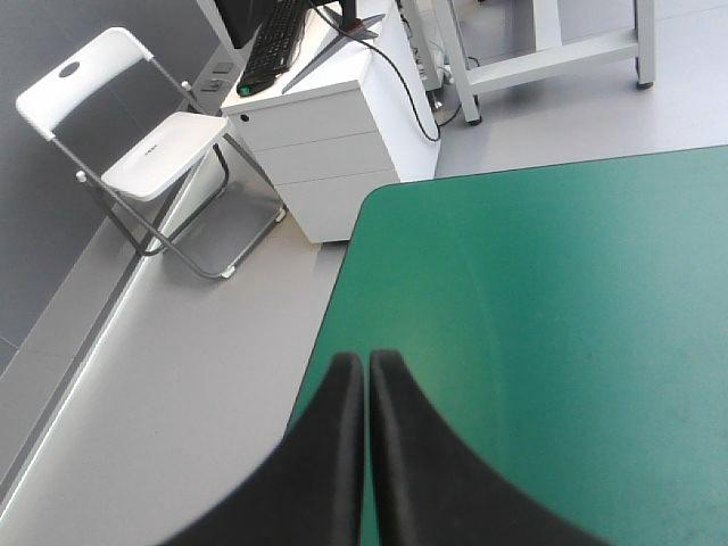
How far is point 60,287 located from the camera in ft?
7.44

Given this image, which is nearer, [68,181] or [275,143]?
[275,143]

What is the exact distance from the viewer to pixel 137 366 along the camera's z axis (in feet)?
6.30

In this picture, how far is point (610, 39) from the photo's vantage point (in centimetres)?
186.3

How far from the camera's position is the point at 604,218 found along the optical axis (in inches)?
22.10

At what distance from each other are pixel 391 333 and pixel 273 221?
64.78 inches

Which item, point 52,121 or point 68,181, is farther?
point 68,181

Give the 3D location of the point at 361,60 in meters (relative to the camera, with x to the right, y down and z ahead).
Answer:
(0.004, -0.465, 1.422)

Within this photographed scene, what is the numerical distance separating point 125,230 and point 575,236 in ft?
6.59

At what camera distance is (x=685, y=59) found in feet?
6.23

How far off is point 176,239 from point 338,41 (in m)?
1.22

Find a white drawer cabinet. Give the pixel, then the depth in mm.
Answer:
(331, 159), 1604 mm

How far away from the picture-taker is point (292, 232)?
2.09 metres

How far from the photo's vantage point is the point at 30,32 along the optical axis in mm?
2111

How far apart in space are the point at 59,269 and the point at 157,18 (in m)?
1.28

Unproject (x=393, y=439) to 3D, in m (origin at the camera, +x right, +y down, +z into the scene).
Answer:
(0.005, 0.029, 0.083)

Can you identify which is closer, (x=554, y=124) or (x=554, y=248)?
(x=554, y=248)

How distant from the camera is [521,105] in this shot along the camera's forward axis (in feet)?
6.75
